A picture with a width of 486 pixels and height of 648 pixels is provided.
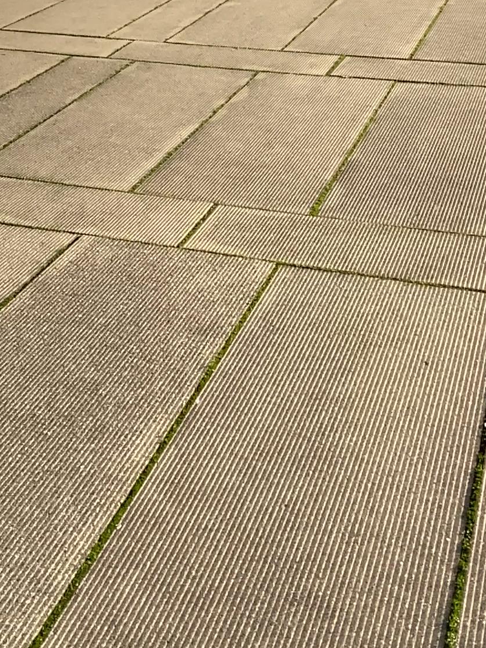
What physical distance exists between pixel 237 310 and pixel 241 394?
431 millimetres

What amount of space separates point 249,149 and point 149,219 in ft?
2.56

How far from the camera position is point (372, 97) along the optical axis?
4.50 m

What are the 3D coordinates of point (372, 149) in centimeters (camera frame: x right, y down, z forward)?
(55, -75, 393)

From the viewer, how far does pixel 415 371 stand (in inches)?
100

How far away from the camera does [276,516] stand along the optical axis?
2.07 meters

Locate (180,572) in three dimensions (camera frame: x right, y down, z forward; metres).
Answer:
(-0.13, 0.51, 1.94)

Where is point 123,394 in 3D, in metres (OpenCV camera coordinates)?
(-0.32, 0.19, 2.47)

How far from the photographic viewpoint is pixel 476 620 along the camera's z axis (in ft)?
5.96

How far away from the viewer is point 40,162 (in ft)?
12.7

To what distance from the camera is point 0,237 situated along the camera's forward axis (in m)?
3.29

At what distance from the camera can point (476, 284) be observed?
2.94 metres

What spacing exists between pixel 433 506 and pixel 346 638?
0.43 meters

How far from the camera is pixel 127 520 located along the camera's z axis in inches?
82.0

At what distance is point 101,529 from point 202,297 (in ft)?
7.98

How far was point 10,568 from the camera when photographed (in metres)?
1.94
